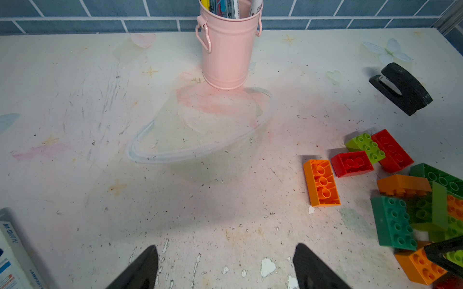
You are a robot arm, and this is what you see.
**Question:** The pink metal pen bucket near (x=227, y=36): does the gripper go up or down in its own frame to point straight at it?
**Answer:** up

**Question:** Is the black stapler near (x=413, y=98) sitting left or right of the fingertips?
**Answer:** right

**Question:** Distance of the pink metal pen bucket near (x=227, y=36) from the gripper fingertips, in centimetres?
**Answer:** 25

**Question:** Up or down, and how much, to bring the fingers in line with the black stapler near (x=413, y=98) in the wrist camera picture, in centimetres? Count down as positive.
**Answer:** -4

